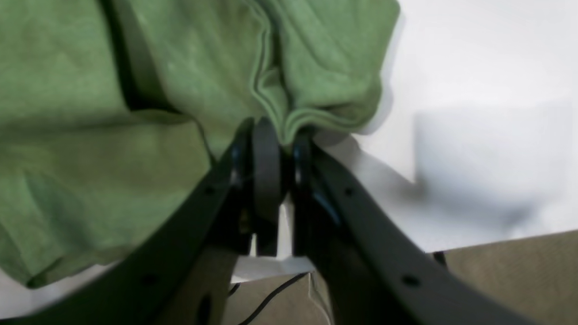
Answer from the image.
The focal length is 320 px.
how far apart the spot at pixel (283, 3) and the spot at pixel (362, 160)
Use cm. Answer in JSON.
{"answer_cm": 6.3}
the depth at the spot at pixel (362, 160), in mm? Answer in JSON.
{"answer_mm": 125}
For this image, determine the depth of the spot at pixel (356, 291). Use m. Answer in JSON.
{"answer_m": 0.068}
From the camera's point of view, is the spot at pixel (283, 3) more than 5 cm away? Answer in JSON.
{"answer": true}
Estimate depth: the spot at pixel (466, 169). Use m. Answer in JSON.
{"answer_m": 0.115}
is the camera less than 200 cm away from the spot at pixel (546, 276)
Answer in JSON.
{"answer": true}
